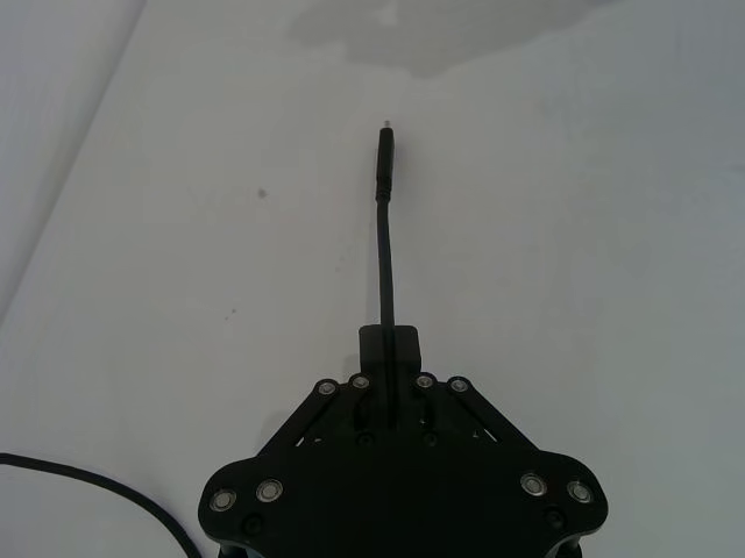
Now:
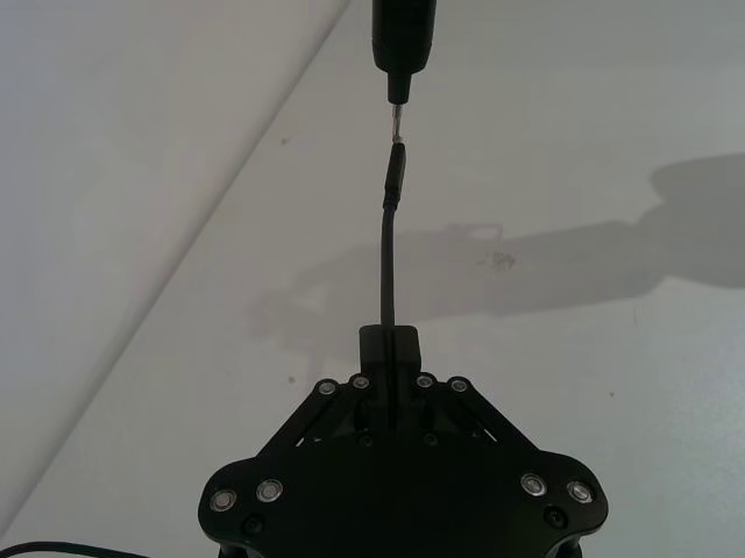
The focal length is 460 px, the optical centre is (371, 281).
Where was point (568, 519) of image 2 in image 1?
on the gripper
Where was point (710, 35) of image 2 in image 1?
out of view
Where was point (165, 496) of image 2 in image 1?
[113, 335]
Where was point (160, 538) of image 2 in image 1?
[108, 383]
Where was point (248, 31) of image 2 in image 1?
out of view
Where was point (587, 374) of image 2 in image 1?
[728, 167]
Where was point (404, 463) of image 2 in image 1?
on the gripper
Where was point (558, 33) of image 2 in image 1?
out of view
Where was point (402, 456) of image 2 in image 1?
on the gripper
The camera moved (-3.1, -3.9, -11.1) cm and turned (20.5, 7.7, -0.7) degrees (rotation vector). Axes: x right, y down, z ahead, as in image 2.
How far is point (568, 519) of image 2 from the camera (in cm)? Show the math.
In image 1: it moves with the camera, so can't triangulate
Depth: about 9.8 cm
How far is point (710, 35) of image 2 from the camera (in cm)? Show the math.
In image 1: out of view, so can't triangulate
Depth: about 53.5 cm
